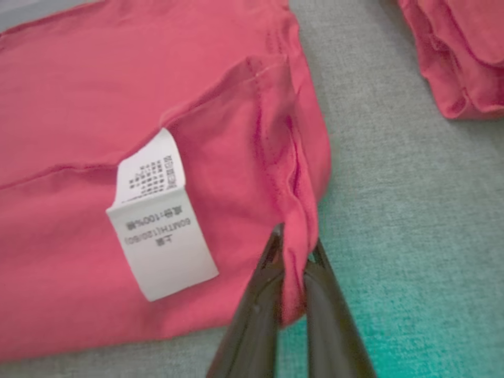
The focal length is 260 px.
For the red fabric at (115, 70) to be centred across the width of the image, it must move to the right.
the on-screen vertical direction for getting the white care label to the red fabric at (115, 70) is up
the red fabric at (115, 70) is the destination; in depth from the camera, the white care label goes farther
